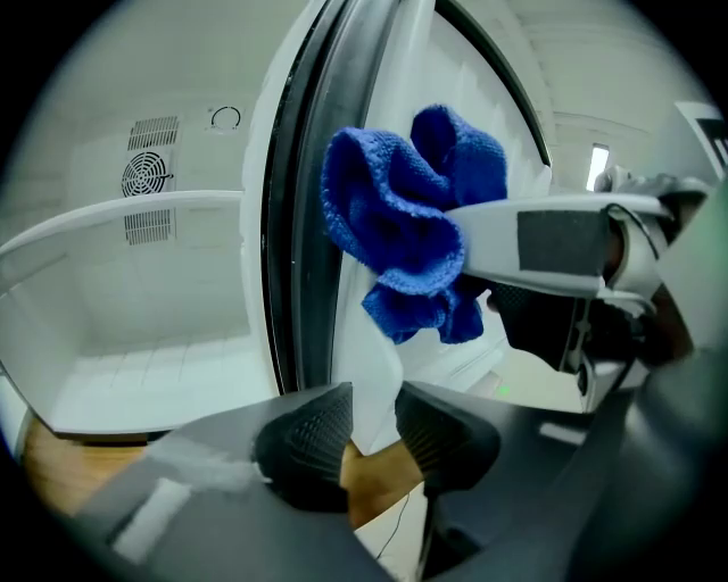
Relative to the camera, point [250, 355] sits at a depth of 0.219 meters.
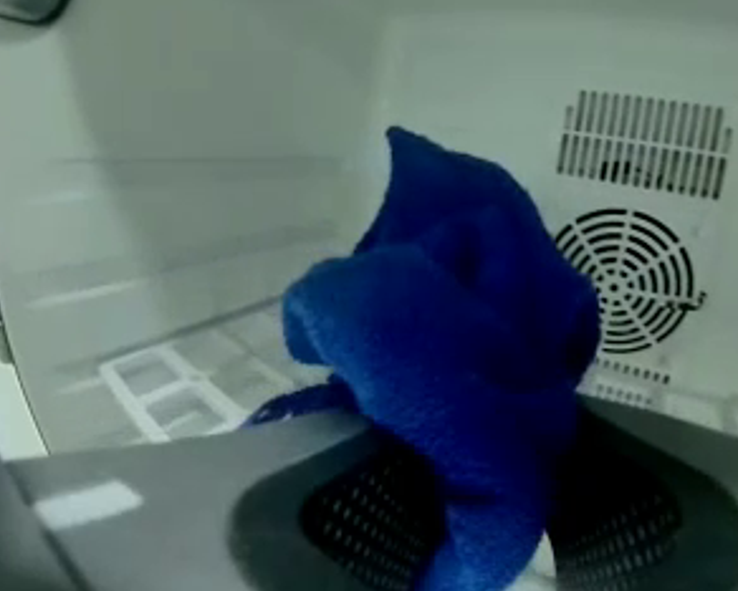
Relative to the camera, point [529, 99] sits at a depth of 0.173 meters.
